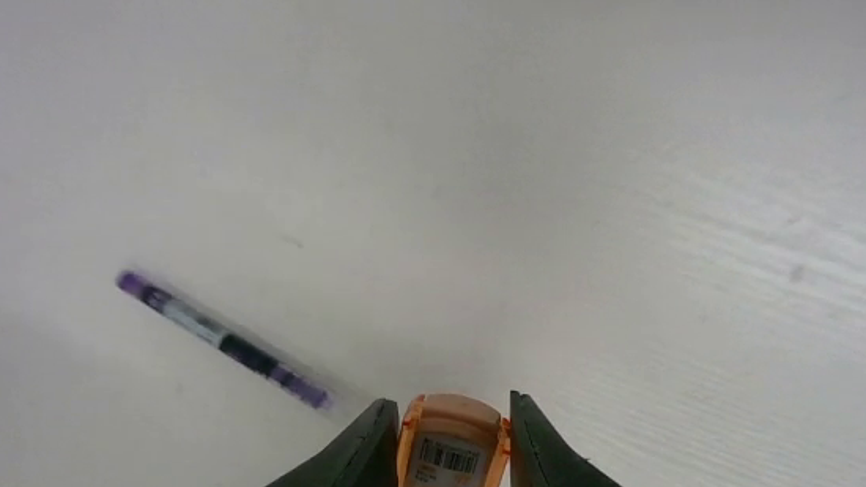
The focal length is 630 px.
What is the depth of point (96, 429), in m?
0.292
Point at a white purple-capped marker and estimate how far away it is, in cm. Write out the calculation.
Pixel: (133, 284)
Endpoints: (120, 276), (330, 404)
Span in the image = sqrt((330 - 120)^2 + (404 - 276)^2) = 246 px
True span ≈ 11.3 cm
Depth = focal length * true span / span in the image = 630 * 11.3 / 246 = 28.9 cm
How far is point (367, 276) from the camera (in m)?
0.263
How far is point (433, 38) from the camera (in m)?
0.251
